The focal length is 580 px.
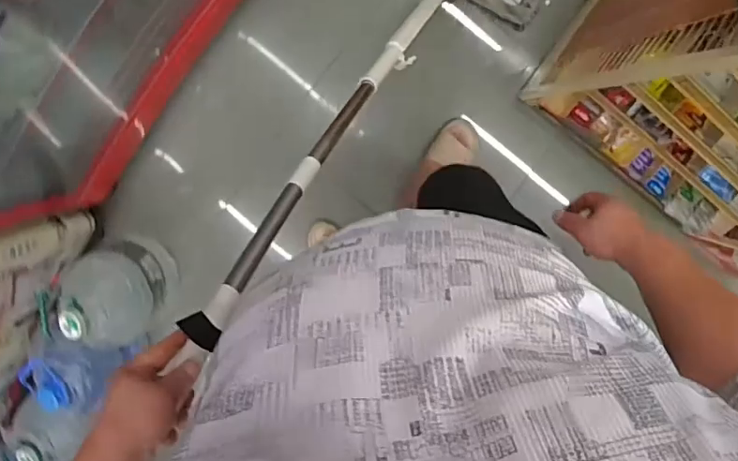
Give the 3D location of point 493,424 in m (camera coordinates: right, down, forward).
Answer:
(0.054, 0.094, 0.261)

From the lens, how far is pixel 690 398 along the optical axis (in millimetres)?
261

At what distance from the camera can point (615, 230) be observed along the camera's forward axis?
623 millimetres

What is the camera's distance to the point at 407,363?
312 millimetres

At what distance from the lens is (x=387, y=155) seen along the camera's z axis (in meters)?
1.54

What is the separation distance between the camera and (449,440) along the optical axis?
0.866 ft

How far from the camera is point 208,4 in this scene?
132.0 cm

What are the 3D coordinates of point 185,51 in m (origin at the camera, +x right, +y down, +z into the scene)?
(-0.511, -0.442, 1.439)

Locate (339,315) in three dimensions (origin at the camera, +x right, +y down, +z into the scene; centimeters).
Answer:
(-1.9, 5.1, 34.4)

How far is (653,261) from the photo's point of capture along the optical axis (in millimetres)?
565

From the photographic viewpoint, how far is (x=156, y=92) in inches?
59.07

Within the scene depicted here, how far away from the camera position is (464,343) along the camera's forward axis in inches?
12.34
